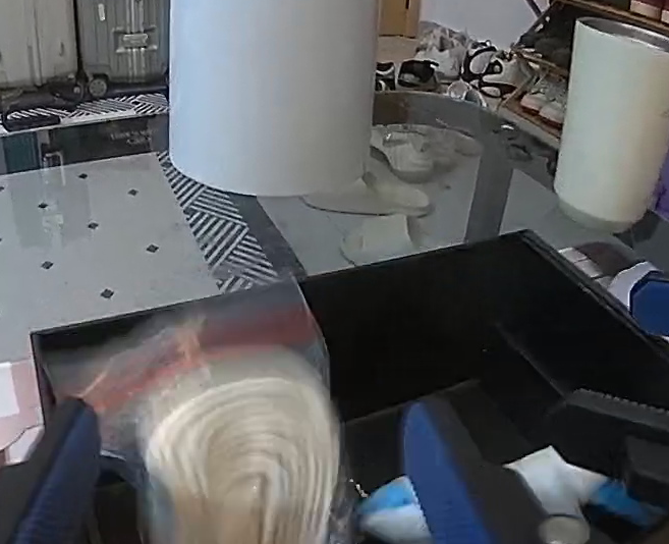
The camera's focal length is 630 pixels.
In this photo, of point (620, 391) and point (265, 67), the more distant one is point (265, 67).
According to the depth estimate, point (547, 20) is 179 centimetres from the camera.
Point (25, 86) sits 166 centimetres from the camera.
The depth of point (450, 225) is 38 centimetres.
